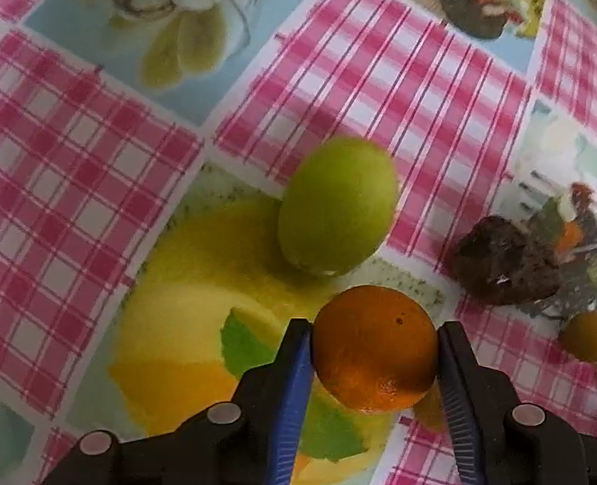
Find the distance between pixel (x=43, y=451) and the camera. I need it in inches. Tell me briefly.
Pixel (x=43, y=451) lies at roughly 5.2in from the camera.
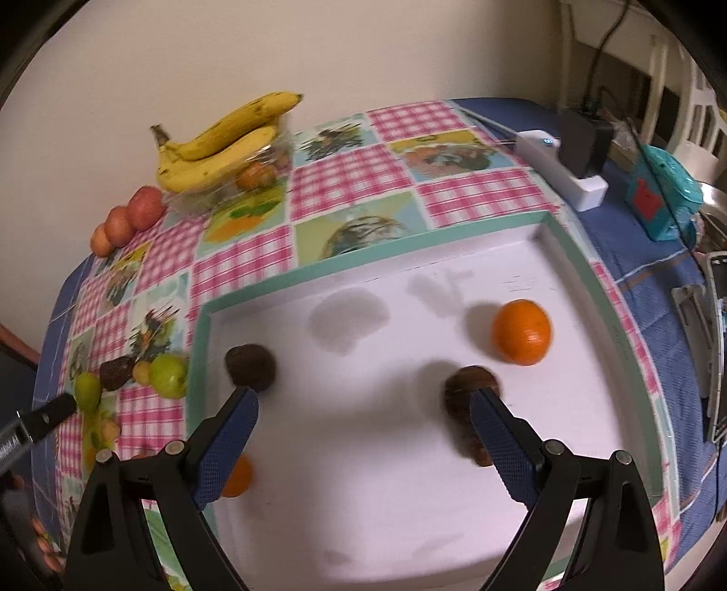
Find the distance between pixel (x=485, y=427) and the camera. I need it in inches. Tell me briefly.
Pixel (x=485, y=427) lies at roughly 3.6in from the camera.
